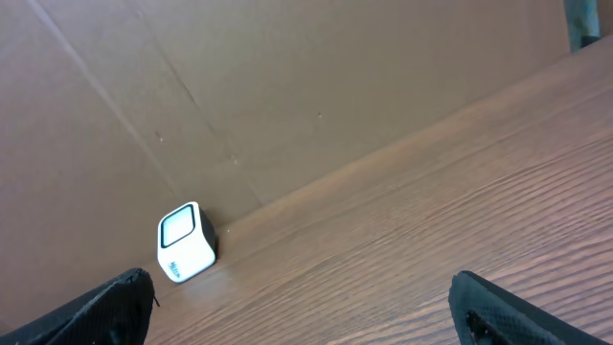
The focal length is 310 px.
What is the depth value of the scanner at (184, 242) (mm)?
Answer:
532 millimetres.
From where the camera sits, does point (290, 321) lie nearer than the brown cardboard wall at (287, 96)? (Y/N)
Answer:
Y.
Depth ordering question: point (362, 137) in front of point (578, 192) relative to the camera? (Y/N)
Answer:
N.
